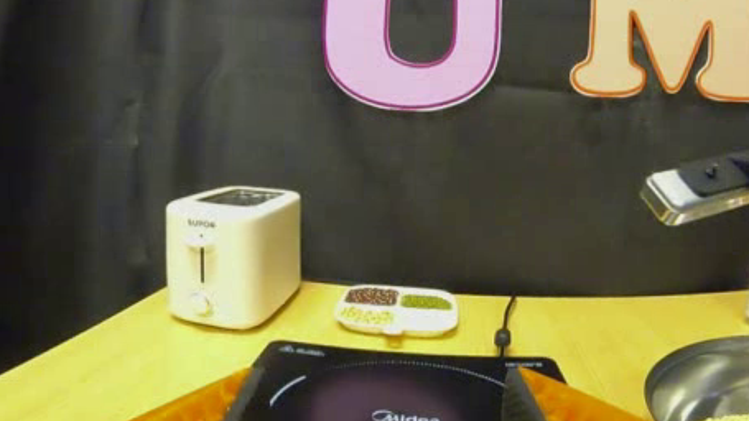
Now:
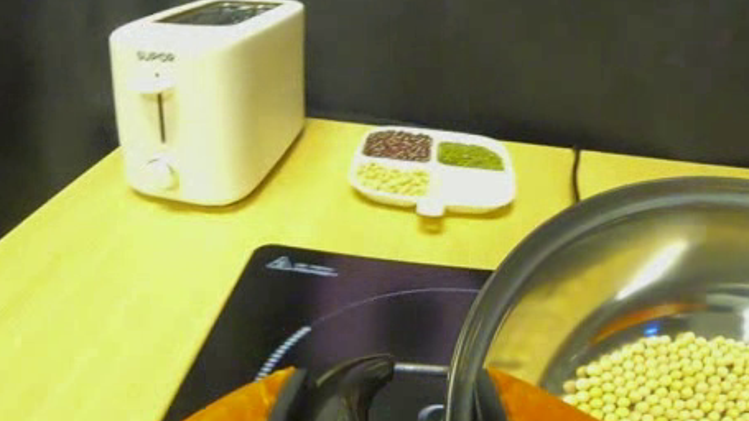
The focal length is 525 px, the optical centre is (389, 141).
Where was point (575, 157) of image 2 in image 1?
[510, 301]
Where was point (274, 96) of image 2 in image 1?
[279, 260]
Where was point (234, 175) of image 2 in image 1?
[252, 309]
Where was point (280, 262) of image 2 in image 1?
[286, 348]
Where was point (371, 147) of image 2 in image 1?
[351, 297]
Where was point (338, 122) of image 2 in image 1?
[325, 284]
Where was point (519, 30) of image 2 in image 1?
[461, 205]
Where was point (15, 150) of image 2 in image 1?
[67, 285]
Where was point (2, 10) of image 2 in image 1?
[66, 175]
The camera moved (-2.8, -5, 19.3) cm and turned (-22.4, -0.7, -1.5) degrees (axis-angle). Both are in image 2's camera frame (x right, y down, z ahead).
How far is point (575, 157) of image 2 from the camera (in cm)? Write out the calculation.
Match in image 1: (510, 301)
Lens distortion: too large to triangulate
Depth ≈ 59.6 cm
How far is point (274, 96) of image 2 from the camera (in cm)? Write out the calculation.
Match in image 1: (279, 260)
Lens distortion: too large to triangulate
Depth ≈ 48.1 cm
